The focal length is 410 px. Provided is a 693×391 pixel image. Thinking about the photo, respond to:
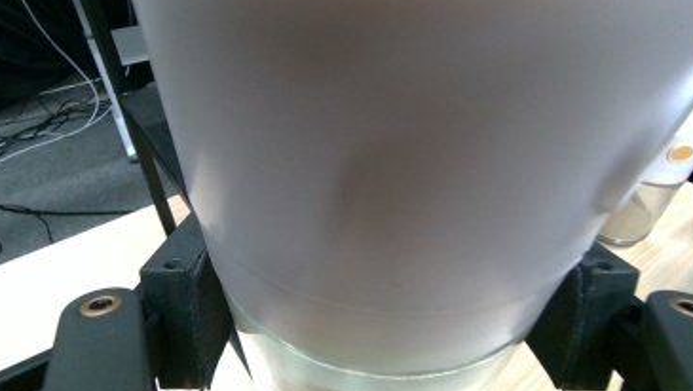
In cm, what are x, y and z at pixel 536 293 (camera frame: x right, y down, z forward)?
(2.9, 1.5, 6.4)

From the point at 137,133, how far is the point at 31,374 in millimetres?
266

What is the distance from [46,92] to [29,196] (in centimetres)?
66.3

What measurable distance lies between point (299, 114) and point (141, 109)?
0.291 metres

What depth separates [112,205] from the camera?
1359 mm

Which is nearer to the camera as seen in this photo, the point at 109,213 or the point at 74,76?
the point at 109,213

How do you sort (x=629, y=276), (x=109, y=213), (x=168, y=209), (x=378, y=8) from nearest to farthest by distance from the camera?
(x=378, y=8)
(x=629, y=276)
(x=168, y=209)
(x=109, y=213)

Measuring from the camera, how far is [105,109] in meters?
1.838

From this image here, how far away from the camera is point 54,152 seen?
5.245ft

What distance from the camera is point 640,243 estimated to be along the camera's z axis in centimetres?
41.1

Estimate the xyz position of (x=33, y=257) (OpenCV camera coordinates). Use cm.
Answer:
(-31.5, 6.2, 40.0)

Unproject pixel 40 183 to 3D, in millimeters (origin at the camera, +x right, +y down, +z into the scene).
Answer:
(-1112, -45, 1452)

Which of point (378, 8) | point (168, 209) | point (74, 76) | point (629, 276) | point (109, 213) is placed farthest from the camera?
point (74, 76)

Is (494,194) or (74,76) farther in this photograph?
(74,76)

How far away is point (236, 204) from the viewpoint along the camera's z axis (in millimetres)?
54

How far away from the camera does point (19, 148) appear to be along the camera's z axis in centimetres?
162.4

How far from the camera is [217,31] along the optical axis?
39 millimetres

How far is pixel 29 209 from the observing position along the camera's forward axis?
1.339m

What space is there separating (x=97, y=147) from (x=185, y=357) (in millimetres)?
1848

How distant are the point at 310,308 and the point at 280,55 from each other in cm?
3.7

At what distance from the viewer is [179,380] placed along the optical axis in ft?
0.246

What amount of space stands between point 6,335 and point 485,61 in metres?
0.444

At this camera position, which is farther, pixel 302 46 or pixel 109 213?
pixel 109 213
